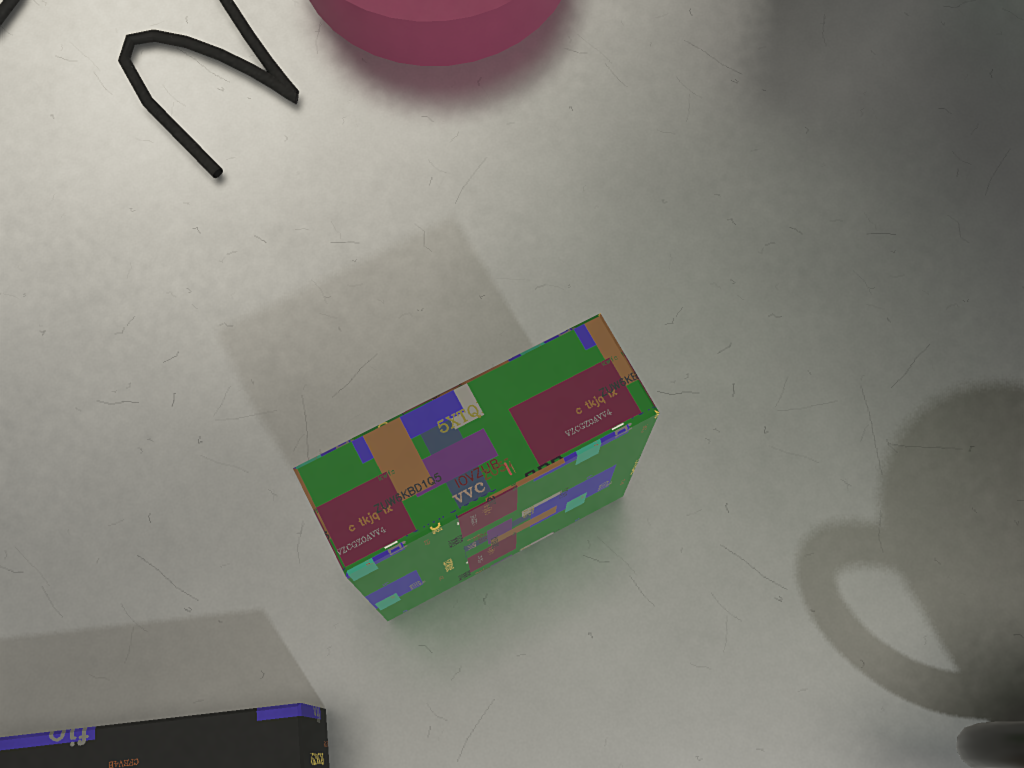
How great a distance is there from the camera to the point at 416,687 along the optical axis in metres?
0.32

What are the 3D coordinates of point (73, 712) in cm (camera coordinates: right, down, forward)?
(-11.7, 8.8, 31.5)

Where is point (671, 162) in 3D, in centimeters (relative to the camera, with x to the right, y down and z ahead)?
(4.9, -6.8, 36.4)

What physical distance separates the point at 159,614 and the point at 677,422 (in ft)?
0.51

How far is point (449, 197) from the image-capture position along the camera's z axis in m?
0.36

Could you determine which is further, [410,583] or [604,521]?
[604,521]

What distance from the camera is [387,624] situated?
0.32 meters

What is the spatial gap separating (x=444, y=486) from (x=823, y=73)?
209 mm

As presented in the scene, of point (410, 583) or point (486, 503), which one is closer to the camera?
point (486, 503)

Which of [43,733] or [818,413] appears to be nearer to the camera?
[43,733]

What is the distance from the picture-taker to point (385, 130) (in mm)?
368

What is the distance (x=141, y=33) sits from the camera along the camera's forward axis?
0.37 meters

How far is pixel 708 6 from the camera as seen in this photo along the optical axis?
1.251ft

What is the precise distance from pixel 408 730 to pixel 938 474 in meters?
0.16

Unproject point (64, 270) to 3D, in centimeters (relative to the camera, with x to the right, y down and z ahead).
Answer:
(-13.4, -3.4, 35.4)

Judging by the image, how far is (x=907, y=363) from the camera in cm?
34.5

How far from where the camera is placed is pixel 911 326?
0.35 meters

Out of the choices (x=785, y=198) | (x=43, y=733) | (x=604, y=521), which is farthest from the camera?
(x=785, y=198)

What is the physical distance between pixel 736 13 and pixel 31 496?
262 millimetres

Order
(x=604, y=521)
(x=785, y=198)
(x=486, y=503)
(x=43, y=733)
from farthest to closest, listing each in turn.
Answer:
(x=785, y=198) > (x=604, y=521) > (x=43, y=733) > (x=486, y=503)

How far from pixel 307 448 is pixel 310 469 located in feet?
0.30

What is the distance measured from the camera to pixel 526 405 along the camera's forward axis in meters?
0.25

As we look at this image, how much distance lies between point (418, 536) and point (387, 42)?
0.19 m
